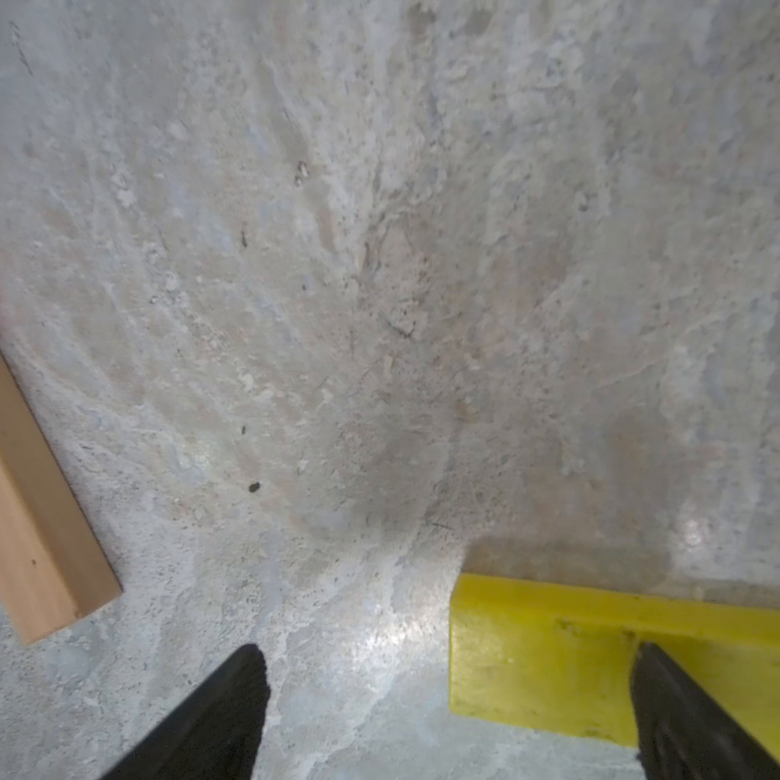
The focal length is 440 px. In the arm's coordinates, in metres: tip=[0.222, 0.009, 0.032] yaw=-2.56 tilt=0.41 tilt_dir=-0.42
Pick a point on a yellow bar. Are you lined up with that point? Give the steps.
Yellow bar: at (545, 643)
Spot straight below the gripper: (454, 631)
Error right in the image ≈ 0.021 m
Error up in the image ≈ -0.001 m
Image right, in the arm's axes = (cos(yaw), sin(yaw)) = (cos(-2.56), sin(-2.56)) = (-0.836, -0.549)
Image up, in the arm's axes = (-sin(yaw), cos(yaw)) = (0.549, -0.836)
Move = error right · image right + error up · image up = 0.021 · (-0.836, -0.549) + (-0.001) · (0.549, -0.836) = (-0.018, -0.011) m
New position = tip + move = (0.222, 0.009) + (-0.018, -0.011) = (0.204, -0.002) m
Distance to move = √((-0.018)² + (-0.011)²) = 0.021 m
Lined up (within 0.02 m)? 0.021 ≥ 0.02, so no
